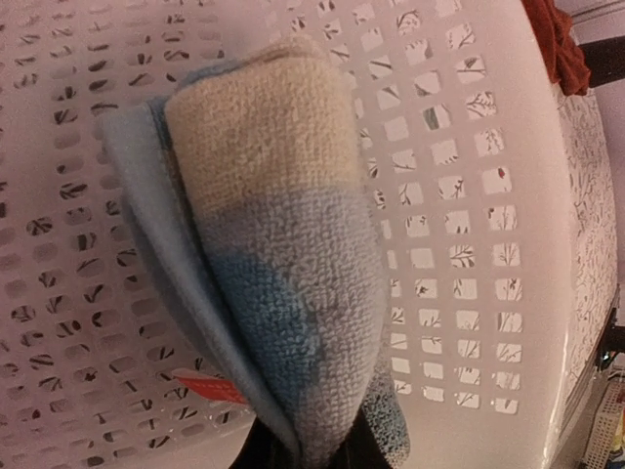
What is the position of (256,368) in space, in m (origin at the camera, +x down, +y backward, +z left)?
(0.030, -0.067, 0.012)

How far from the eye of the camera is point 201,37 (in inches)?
4.99

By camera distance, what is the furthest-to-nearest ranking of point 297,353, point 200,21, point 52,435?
point 200,21, point 52,435, point 297,353

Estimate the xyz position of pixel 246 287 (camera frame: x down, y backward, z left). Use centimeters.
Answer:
(1.2, -6.6, 1.3)

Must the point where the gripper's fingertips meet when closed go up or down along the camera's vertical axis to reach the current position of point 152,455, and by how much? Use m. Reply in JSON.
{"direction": "down", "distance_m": 0.046}

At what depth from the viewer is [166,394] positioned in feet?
0.382

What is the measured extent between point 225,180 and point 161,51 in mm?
94

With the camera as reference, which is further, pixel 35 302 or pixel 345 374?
pixel 35 302

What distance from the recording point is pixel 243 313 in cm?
6.7

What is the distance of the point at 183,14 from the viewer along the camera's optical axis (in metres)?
0.122

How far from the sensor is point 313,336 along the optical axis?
6.4cm

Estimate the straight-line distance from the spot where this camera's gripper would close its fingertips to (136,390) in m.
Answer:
0.073

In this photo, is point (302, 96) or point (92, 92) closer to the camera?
point (302, 96)

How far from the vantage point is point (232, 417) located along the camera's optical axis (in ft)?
0.424

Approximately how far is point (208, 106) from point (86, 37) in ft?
0.310

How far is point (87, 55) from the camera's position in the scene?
0.102 metres

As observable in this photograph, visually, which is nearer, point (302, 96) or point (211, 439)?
point (302, 96)

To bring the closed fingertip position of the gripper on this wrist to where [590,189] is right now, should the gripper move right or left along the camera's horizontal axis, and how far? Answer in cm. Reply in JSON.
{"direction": "right", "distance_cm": 48.3}

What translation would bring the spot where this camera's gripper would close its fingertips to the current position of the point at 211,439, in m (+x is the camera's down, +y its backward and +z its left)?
(0.041, -0.030, 0.044)

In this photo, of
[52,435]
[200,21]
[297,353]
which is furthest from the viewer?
[200,21]

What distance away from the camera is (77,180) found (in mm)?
103

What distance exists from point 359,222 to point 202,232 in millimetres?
34

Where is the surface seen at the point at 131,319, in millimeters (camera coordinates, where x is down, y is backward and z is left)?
(34, -112, 68)

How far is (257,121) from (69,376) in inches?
4.65

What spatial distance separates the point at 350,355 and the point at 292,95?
0.181 feet

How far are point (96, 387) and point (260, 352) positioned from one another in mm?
90

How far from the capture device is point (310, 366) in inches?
2.52
